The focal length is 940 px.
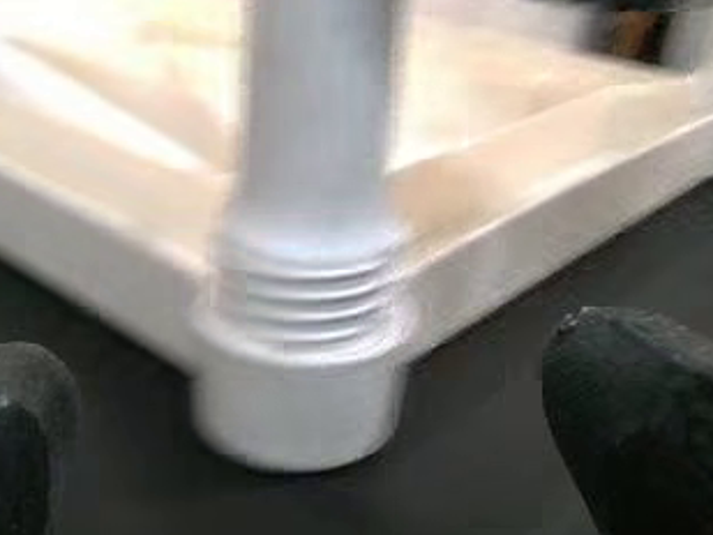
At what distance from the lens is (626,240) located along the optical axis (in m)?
0.381

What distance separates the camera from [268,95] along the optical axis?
191 millimetres

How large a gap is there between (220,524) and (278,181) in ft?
0.263

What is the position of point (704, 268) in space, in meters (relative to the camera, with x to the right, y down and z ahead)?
(0.129, 0.000, 0.366)

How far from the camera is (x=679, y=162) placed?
41.2 cm

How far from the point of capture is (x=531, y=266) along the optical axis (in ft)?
1.057

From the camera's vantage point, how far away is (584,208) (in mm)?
345

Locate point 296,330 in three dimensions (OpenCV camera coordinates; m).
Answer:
(-0.014, 0.014, 0.205)

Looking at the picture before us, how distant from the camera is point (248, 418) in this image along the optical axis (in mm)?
217

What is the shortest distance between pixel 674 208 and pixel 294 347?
26.1 cm

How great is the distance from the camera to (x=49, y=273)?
29.0cm

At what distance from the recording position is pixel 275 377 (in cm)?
20.8

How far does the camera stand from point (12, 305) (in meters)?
0.284

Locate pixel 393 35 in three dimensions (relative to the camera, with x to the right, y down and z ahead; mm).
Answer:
(7, -47, 193)

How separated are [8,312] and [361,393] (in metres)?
0.126

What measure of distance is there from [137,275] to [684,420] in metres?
0.200
